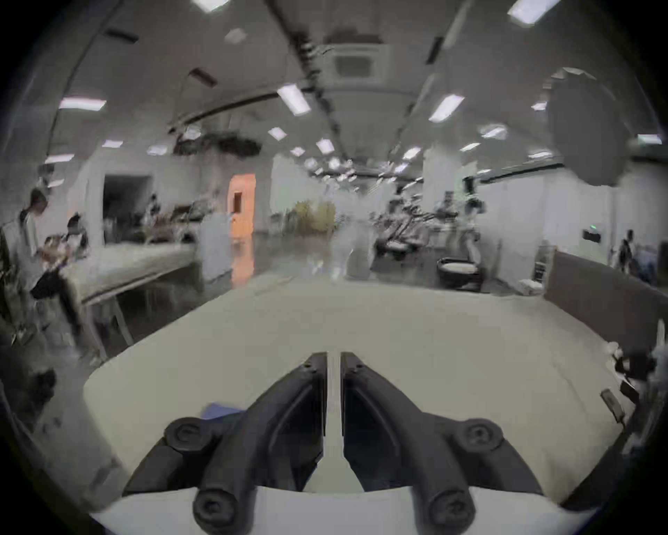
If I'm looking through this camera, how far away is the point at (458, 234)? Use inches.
That's 92.1 inches.
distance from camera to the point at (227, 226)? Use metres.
That's 2.462 metres.
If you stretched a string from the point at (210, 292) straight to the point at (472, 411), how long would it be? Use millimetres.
Roughly 2430 millimetres in a straight line.
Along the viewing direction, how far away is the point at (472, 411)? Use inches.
11.6 inches, roughly.
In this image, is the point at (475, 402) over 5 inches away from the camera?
yes
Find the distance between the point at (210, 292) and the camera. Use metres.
About 1.987 metres.
